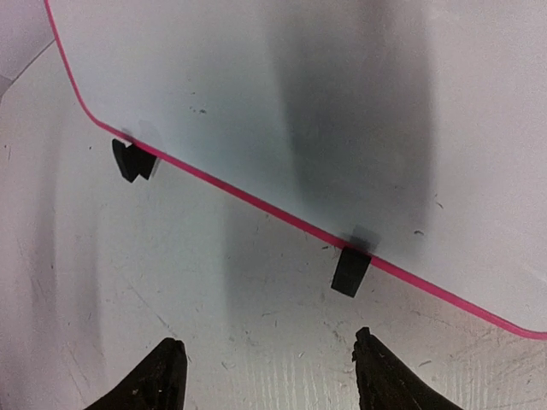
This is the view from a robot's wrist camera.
How far is the surface at 244,110 from where the picture was taken? Answer in metres. roughly 0.109 m
how much farther is the surface at 190,301 compared to the surface at 456,263
Answer in metres. roughly 0.087 m
Report the depth value at the surface at 401,298. Answer in metres. roughly 0.142 m
What's the z-distance of the surface at 413,342 from the camera? Answer in metres. roughly 0.135 m
Please identify which of the surface at 67,105 and the surface at 163,58 is nearest the camera. the surface at 163,58
What is the direct line distance between the surface at 401,298 and the surface at 163,58? Answer in metres. roughly 0.167 m
Distance, the surface at 190,301 to the surface at 244,110? Answer in metres. roughly 0.134 m
